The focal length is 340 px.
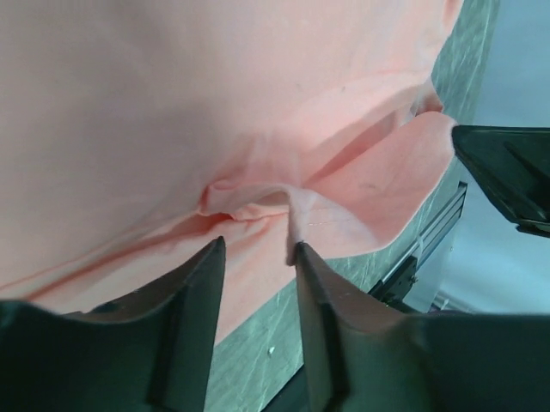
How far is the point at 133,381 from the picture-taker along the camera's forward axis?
0.197ft

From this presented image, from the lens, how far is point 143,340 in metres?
0.06

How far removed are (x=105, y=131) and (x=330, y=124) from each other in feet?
0.45

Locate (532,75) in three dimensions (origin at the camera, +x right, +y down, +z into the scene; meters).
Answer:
(0.334, -0.171, 0.429)

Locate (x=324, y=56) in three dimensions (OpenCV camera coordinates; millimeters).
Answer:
(29, -87, 192)

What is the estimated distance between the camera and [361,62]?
21.1 cm

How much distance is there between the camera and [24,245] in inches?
4.96

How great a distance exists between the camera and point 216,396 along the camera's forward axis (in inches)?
10.21

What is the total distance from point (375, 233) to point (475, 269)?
555 millimetres

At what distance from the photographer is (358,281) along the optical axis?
383 mm

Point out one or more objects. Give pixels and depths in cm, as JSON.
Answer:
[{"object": "pink cloth", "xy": [172, 103], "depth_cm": 14.4}]

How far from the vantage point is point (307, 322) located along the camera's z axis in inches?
3.96

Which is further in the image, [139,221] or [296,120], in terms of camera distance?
[296,120]

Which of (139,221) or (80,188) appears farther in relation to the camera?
(139,221)

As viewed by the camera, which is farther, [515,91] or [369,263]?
[515,91]

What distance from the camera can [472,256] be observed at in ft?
2.10

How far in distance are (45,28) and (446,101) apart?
387 mm

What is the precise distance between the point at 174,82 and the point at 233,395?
24.8cm
